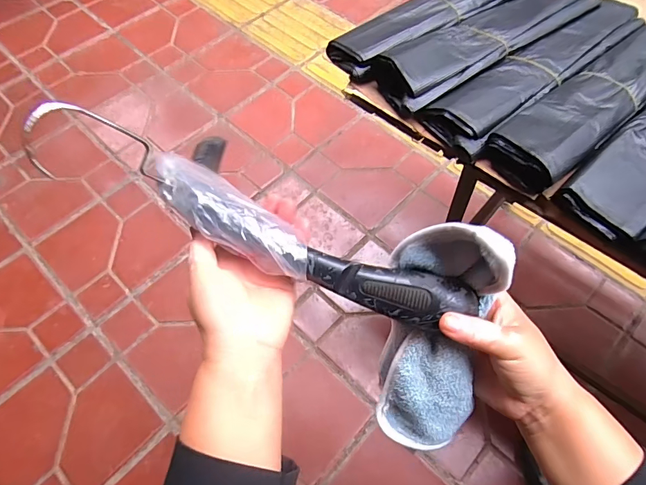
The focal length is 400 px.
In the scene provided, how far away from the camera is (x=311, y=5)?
5.187 feet

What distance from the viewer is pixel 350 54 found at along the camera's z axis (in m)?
0.521

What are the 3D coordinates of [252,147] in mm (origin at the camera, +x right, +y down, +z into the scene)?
(-199, -274, 1218)

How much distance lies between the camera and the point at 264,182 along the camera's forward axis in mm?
1147

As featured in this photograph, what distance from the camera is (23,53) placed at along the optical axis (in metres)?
1.559

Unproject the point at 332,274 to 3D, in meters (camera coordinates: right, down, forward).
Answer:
(0.009, 0.027, 0.323)

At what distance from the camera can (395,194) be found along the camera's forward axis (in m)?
1.108

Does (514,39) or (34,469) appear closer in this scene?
(514,39)

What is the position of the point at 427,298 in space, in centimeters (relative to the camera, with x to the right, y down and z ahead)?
(8.2, 4.4, 29.8)

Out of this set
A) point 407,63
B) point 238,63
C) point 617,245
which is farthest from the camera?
point 238,63

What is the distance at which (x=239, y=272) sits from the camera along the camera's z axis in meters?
0.360

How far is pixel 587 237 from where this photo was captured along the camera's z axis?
390 mm

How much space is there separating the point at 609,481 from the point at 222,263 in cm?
34.5

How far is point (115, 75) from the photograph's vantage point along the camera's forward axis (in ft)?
4.756

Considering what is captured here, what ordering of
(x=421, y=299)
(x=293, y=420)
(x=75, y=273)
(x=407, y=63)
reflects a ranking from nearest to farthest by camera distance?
1. (x=421, y=299)
2. (x=407, y=63)
3. (x=293, y=420)
4. (x=75, y=273)

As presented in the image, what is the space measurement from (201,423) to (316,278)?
13.3cm

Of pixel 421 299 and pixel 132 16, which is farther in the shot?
pixel 132 16

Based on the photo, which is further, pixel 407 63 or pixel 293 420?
pixel 293 420

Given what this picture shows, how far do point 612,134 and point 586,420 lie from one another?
1.011 feet

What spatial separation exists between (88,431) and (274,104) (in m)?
1.000

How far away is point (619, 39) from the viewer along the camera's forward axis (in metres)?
0.484

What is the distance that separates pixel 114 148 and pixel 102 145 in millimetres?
36

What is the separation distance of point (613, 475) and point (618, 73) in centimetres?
43.3
